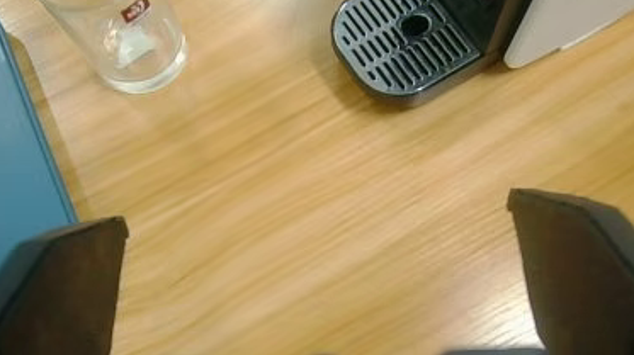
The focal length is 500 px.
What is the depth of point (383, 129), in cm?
33.9
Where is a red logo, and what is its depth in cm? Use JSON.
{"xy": [140, 5], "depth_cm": 28.3}
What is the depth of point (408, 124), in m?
0.34
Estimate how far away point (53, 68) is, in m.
0.36
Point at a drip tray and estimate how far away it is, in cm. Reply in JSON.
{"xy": [400, 43], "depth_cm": 32.8}
